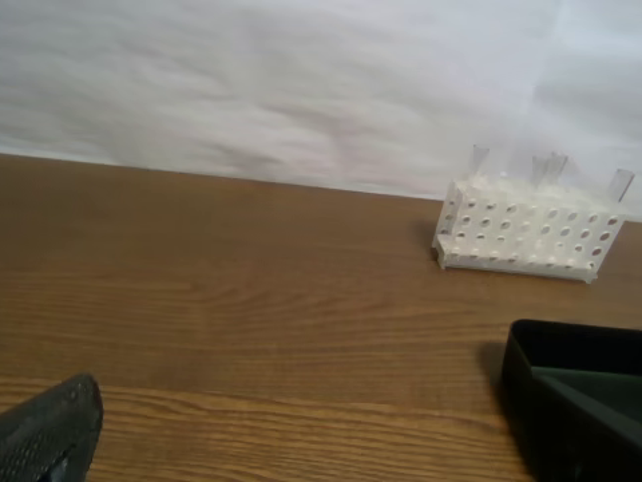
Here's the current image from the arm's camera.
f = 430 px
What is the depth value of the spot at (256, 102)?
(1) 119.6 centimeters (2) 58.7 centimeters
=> (2) 58.7 centimeters
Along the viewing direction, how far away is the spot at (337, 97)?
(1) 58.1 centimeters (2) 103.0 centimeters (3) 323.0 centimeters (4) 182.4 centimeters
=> (1) 58.1 centimeters
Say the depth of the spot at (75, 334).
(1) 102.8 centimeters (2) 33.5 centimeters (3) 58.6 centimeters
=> (2) 33.5 centimeters
